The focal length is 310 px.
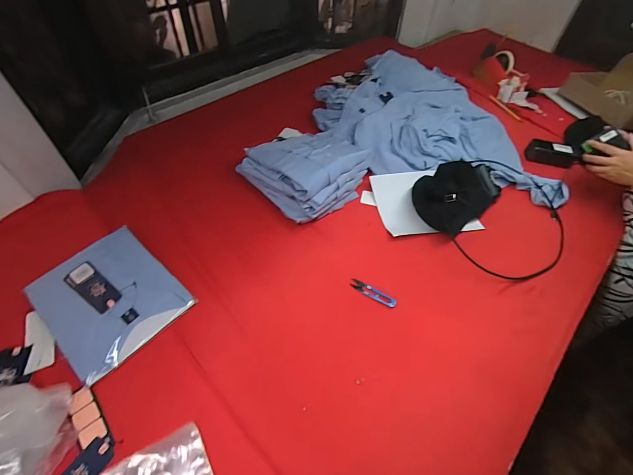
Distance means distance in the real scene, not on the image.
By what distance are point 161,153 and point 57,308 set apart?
1.836ft

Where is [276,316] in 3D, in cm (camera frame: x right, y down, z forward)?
(-8.0, 15.7, 62.2)

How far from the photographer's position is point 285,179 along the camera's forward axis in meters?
0.73

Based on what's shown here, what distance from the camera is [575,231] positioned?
0.81 meters

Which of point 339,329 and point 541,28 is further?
point 541,28

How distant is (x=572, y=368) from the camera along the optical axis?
1.39 meters

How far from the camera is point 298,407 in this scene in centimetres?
53.5

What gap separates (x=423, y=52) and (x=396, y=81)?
0.44 meters

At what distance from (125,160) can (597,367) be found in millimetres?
2031

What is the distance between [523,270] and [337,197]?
0.47m

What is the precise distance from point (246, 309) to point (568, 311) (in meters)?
0.67

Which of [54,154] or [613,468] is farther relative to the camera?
[613,468]

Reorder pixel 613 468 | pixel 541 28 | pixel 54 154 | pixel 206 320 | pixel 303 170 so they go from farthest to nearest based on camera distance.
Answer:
pixel 541 28 → pixel 613 468 → pixel 54 154 → pixel 303 170 → pixel 206 320

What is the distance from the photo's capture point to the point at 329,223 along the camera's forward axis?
0.79 meters

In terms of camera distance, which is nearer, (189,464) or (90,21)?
(189,464)

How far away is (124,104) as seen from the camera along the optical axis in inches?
45.01

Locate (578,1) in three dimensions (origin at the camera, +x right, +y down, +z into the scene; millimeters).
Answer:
(1165, -1050, 1394)

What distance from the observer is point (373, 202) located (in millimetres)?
827

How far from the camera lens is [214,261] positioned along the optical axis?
0.68m

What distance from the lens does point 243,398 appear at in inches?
21.20

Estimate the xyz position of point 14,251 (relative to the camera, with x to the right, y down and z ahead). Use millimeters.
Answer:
(-704, 32, 730)

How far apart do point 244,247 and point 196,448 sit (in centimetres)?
37.6

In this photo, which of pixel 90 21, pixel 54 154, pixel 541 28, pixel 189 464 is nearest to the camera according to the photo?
pixel 189 464
